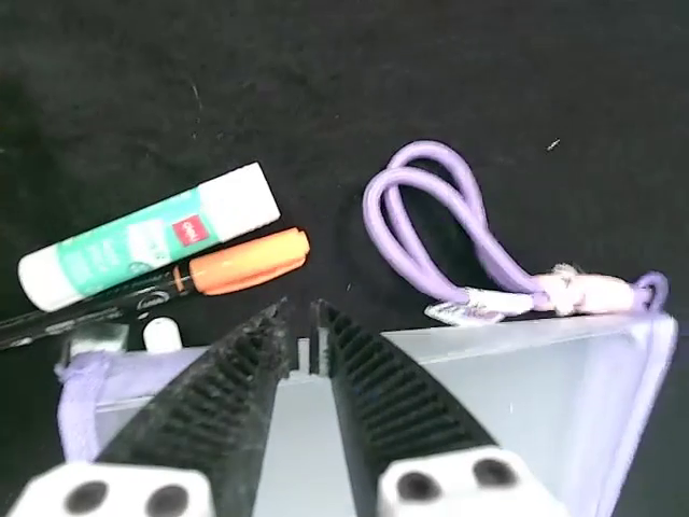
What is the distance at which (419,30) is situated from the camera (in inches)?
7.10

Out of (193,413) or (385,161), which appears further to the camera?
(385,161)

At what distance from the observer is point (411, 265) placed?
17.6cm

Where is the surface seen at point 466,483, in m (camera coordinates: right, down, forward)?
(0.020, 0.035, 0.076)

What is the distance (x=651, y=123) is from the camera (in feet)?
0.67

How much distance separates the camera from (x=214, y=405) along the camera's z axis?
99 millimetres

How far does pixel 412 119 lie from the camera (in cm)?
18.7

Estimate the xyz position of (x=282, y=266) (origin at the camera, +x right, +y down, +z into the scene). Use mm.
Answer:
(-20, 5, 177)

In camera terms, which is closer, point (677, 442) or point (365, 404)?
point (365, 404)

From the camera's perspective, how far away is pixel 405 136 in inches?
7.40

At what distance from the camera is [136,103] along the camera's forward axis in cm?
17.0

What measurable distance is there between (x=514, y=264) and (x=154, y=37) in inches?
6.39

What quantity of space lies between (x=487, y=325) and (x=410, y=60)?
0.11m

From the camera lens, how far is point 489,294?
192 mm

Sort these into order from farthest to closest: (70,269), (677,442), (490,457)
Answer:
1. (677,442)
2. (70,269)
3. (490,457)

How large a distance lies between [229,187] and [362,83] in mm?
64

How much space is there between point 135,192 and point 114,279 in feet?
0.11

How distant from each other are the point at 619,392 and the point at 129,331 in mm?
211

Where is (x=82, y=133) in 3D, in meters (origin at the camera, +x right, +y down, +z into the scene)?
(-0.088, -0.042, 0.169)

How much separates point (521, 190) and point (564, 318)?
0.197 feet

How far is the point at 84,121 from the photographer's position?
0.553ft

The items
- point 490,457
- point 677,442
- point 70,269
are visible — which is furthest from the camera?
point 677,442

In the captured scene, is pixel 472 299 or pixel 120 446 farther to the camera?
pixel 472 299
